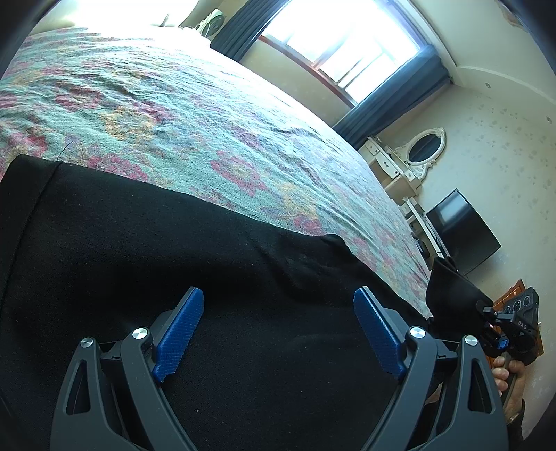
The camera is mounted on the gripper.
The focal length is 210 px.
Question: For this image, determine the depth of the surface at (410, 96). In centimeters, please. Return JSON.
Answer: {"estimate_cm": 241.9}

Question: From the viewpoint of this shot, is the surface at (387, 103) under 400 centimetres away? Return JSON.
Answer: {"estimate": true}

Question: Can you tell how far the surface at (406, 191) is from the camera? In centimeters, please. Return JSON.
Answer: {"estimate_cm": 234.6}

Question: Please give distance of the surface at (248, 379) from the surface at (101, 258). In centimeters, please. Return JSON.
Answer: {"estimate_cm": 10.5}

Question: What is the depth value of the surface at (408, 285)? In centimeters, please. Return JSON.
Answer: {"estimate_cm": 46.7}

Question: Between the surface at (167, 151) and the surface at (101, 258), which is nearer the lens? Return JSON.
Answer: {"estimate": "surface at (101, 258)"}

Question: What's the depth to the surface at (248, 379)? In centimeters, please. Return JSON.
Answer: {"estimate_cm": 10.2}

Question: The surface at (387, 103) and the surface at (410, 96): distance? In centimeters, please. Return JSON.
Answer: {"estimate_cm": 47.9}

